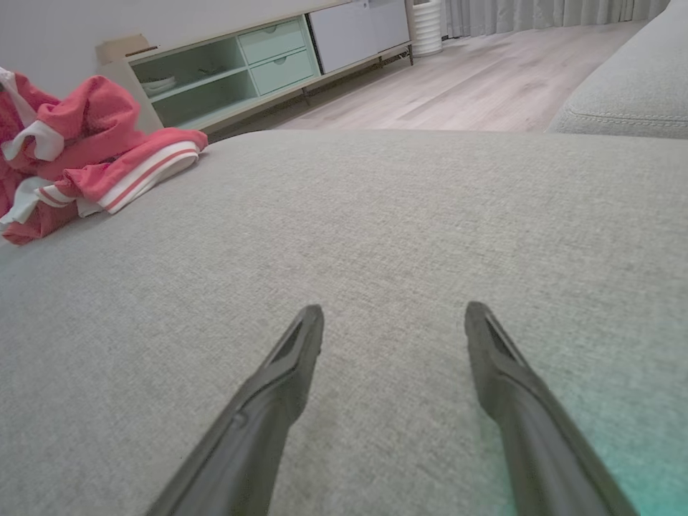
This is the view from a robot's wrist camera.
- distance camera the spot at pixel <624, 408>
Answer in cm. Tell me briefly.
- About 7.5 cm.
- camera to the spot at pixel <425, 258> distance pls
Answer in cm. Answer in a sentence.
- Its depth is about 14.6 cm.
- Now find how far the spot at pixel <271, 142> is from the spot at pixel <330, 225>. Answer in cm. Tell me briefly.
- About 24.1 cm apart.
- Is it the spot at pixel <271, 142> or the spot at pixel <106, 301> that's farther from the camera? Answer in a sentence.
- The more distant is the spot at pixel <271, 142>.
